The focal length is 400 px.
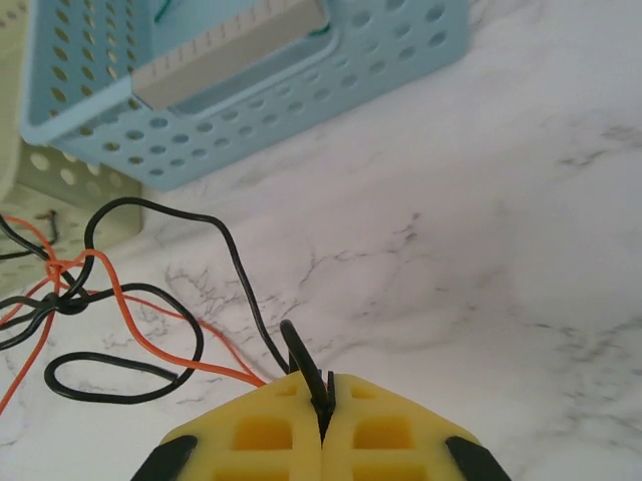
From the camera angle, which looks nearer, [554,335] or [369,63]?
[554,335]

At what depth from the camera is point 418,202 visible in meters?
0.186

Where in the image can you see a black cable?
[247,292]

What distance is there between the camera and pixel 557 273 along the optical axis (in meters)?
0.155

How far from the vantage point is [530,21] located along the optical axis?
0.192 m

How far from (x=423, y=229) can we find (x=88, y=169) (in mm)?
182

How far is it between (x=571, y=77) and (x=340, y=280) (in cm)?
13.9

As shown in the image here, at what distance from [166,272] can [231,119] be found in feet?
0.321

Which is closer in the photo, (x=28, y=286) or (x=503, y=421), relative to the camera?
(x=503, y=421)

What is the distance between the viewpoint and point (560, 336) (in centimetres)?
14.8

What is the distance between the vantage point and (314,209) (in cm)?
20.6

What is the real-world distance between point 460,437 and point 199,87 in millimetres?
150

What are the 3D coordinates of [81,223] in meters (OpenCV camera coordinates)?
(-0.132, -0.011, 0.217)

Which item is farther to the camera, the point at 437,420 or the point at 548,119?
the point at 548,119

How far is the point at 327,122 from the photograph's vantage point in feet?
0.718

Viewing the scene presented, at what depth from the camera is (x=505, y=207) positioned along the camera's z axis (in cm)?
17.0

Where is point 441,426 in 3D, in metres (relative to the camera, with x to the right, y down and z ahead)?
(0.020, 0.031, 0.067)

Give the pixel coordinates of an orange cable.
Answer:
(126, 315)

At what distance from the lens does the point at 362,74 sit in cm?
18.8
